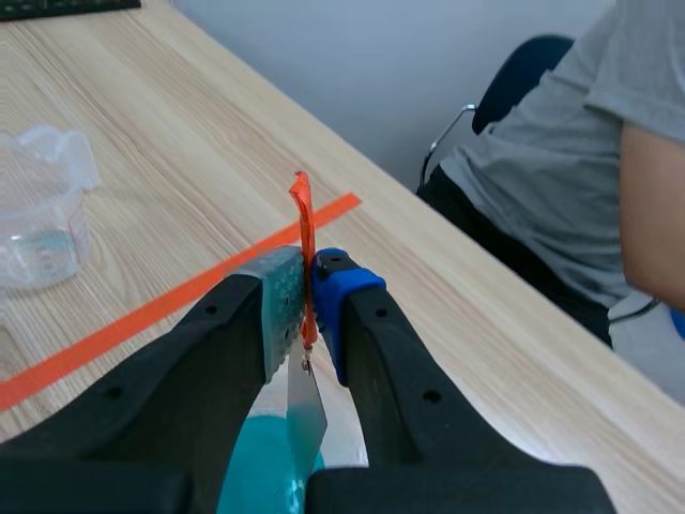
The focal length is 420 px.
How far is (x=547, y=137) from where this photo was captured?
2.068 feet

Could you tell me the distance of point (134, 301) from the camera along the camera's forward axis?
344 mm

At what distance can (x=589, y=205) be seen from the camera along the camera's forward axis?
1.997 feet

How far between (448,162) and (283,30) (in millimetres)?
410

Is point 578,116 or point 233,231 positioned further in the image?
point 578,116

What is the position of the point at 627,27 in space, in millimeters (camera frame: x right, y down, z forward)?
(340, -277, 504)

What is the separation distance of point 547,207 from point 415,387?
653mm

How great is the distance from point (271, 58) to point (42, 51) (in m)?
0.419

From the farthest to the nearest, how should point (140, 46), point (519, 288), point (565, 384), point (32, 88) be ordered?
point (140, 46) > point (32, 88) > point (519, 288) > point (565, 384)

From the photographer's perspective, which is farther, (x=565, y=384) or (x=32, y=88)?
(x=32, y=88)

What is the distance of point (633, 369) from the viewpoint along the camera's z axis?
40.6 cm

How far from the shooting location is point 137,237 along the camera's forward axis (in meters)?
0.384

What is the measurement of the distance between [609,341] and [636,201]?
12.29 inches

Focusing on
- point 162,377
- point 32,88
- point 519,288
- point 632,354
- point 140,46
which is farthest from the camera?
point 632,354

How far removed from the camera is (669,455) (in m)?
0.356

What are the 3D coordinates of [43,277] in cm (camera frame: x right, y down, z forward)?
(-23.5, 1.8, 31.8)

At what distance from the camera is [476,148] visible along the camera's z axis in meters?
0.748

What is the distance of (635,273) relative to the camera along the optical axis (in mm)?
499

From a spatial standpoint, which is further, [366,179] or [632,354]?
[632,354]

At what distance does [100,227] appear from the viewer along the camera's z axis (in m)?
0.382

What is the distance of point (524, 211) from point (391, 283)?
361 mm

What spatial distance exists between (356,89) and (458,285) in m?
0.622

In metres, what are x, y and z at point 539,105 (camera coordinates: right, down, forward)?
(0.302, -0.236, 0.657)
